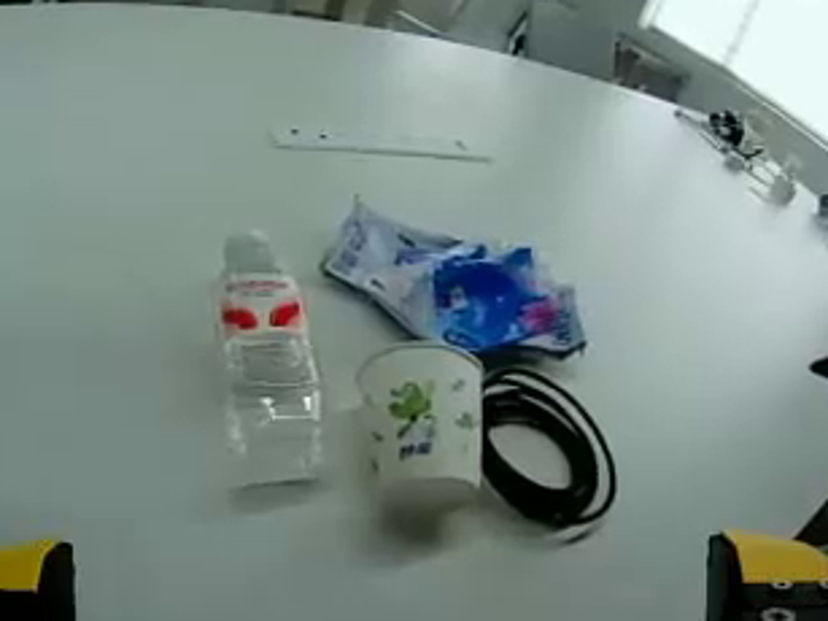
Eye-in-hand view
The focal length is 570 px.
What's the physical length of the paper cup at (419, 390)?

~92mm

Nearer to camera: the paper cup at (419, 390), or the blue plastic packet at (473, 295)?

the paper cup

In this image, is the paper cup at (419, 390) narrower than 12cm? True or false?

true

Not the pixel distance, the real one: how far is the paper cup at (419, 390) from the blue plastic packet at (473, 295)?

~150mm

